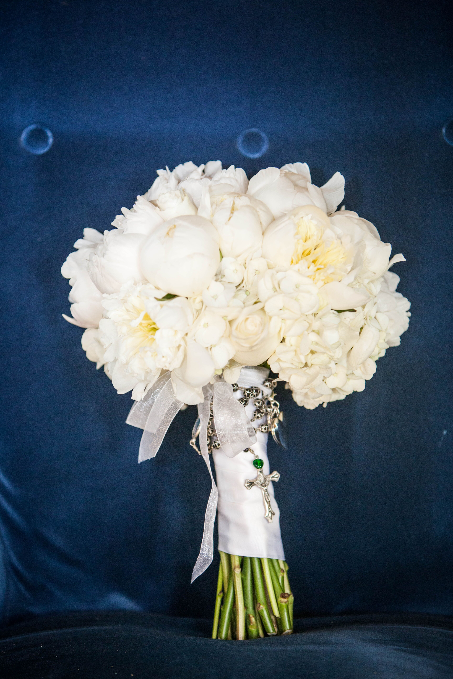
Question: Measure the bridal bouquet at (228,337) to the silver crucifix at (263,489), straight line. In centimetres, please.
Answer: Best guess: 14.3 cm.

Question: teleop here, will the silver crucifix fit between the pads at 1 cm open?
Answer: no

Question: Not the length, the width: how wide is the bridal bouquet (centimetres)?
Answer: My estimate is 22.0 cm.

